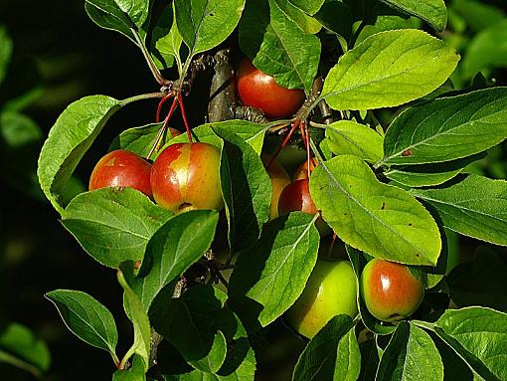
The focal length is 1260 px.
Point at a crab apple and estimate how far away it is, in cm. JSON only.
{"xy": [324, 297], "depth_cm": 55.2}
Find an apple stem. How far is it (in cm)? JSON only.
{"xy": [163, 127], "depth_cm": 58.7}
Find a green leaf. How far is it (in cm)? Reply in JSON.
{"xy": [389, 71], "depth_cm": 55.2}
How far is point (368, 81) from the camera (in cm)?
55.9
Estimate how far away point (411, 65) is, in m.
0.546
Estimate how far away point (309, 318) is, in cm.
55.7
